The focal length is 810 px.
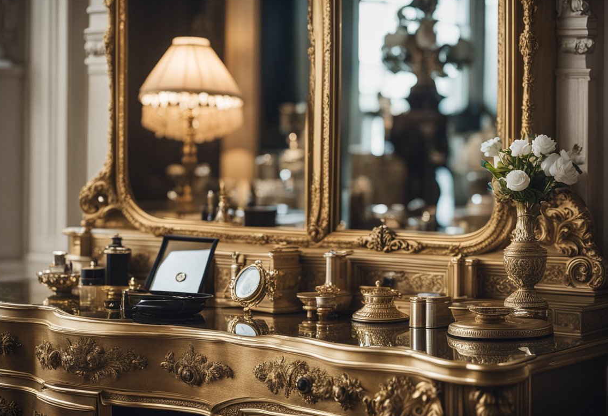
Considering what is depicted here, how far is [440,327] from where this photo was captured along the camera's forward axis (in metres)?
2.56

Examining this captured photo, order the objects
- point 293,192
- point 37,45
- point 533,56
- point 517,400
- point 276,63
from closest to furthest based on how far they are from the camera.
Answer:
point 517,400 < point 533,56 < point 37,45 < point 293,192 < point 276,63

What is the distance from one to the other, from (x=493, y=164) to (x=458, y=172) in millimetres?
3698

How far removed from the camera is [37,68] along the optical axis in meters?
4.49

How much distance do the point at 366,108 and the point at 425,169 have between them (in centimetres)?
62

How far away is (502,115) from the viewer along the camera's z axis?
2.76m

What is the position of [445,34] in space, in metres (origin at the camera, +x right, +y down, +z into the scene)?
(0.97, -1.19, 5.53)

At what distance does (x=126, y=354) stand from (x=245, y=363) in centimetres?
46

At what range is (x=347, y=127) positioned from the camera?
347cm

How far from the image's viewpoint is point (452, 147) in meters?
6.55

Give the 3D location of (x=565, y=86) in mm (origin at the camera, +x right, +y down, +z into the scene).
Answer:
(887, -413, 2728)

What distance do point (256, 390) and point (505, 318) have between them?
0.78 meters

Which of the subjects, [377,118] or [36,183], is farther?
[377,118]

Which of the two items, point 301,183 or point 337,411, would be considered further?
point 301,183

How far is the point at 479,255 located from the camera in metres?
2.80

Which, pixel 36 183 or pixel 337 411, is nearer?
pixel 337 411

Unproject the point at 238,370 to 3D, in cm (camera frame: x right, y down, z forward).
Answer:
(-20, 50, 250)

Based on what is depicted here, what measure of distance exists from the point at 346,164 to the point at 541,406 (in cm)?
209

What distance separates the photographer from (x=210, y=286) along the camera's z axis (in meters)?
3.16

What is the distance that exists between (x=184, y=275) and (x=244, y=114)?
129 inches

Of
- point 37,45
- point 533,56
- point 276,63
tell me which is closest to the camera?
point 533,56

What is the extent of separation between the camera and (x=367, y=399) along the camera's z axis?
2219 millimetres

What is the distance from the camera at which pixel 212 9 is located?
5.51m
